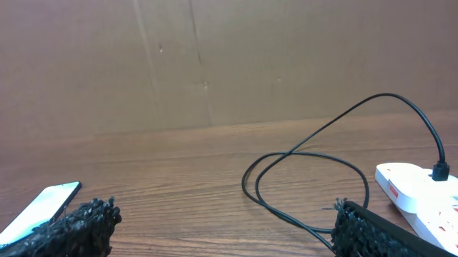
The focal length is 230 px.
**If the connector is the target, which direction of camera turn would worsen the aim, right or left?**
Left

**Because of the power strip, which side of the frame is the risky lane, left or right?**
Right

